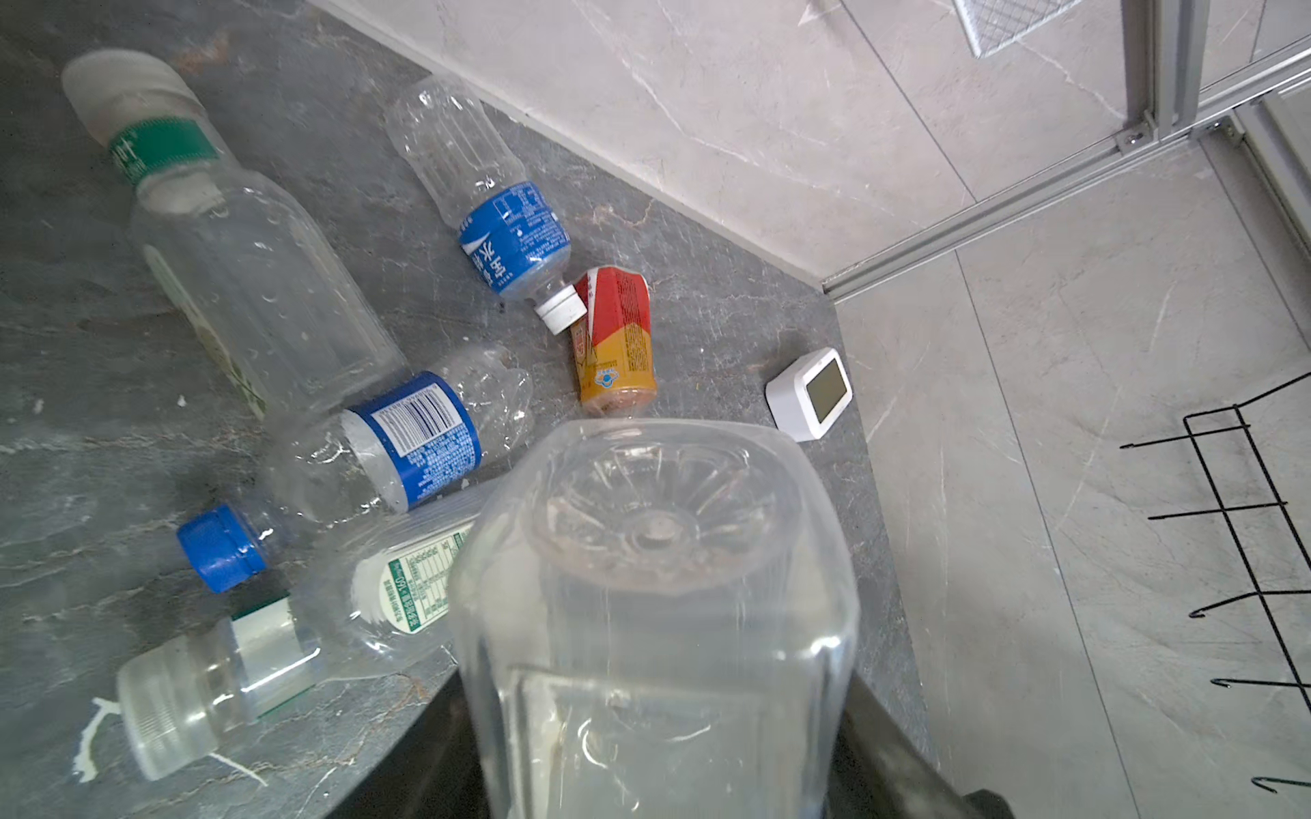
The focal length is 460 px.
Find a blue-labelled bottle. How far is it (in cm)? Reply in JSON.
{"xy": [362, 465], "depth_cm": 20.5}
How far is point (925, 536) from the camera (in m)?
0.695
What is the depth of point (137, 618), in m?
0.185
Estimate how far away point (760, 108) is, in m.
0.461
